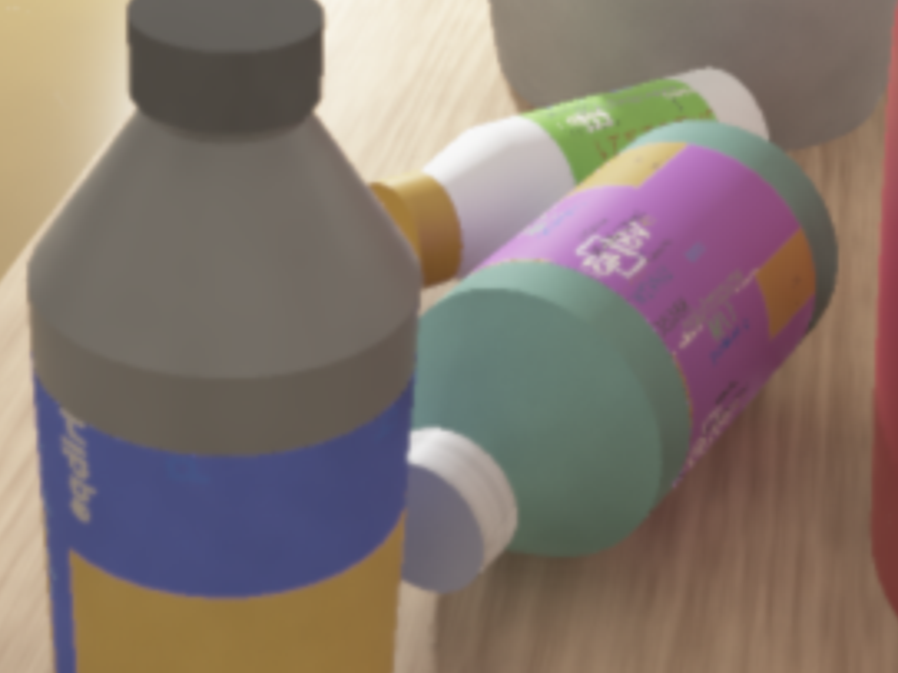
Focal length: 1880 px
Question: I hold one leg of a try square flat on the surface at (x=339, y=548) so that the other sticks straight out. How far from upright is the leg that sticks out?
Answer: 90°

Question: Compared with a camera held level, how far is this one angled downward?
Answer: 32°

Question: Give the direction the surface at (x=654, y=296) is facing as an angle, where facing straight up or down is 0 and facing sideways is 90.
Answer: 31°

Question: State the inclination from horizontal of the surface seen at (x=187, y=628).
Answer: 90°

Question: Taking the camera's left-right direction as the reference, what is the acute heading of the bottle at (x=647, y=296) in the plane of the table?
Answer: 59°

